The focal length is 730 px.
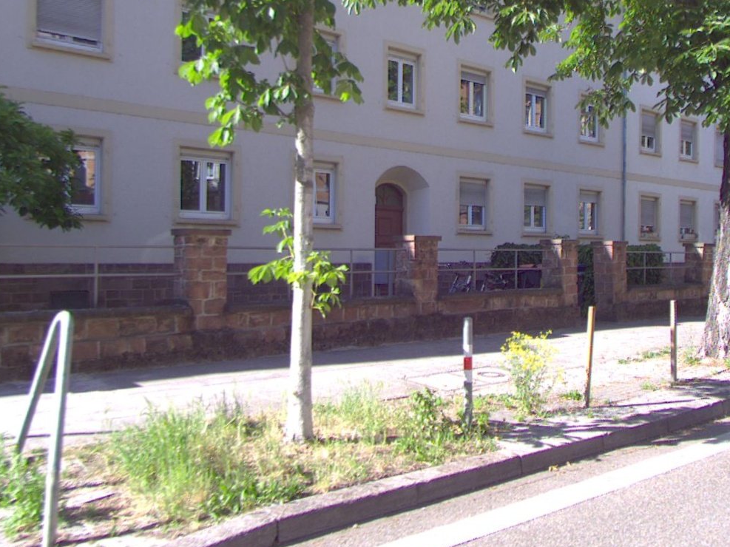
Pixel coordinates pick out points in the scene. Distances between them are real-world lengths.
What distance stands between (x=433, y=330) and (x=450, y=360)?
206cm

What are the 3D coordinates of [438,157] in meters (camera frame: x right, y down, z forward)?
(1.97, -2.98, 19.52)

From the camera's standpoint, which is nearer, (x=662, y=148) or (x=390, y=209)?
(x=390, y=209)

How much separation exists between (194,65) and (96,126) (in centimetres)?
968

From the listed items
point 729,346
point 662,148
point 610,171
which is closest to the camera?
point 729,346

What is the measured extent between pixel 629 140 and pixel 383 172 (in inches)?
429

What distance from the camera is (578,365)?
9.12 meters

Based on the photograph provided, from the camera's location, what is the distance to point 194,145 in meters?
15.4

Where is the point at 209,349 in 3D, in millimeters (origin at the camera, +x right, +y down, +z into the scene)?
(-1894, 891, 9197)

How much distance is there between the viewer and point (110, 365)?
27.9 ft

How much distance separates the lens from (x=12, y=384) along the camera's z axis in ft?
25.4

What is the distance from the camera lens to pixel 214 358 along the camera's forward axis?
9.22 metres

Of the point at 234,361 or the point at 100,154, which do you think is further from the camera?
the point at 100,154

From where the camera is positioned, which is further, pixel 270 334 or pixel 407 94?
pixel 407 94

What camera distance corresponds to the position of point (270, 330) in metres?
9.72

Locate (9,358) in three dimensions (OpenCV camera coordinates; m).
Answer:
(-3.65, 0.84, 7.88)

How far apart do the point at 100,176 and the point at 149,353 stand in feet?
22.4

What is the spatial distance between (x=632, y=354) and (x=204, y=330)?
5.55 metres

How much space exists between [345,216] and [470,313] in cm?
655

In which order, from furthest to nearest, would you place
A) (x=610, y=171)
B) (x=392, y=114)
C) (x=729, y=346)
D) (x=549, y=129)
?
(x=610, y=171)
(x=549, y=129)
(x=392, y=114)
(x=729, y=346)

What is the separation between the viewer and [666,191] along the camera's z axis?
26.3 m

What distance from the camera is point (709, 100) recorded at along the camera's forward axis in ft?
27.5

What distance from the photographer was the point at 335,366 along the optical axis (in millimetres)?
8920
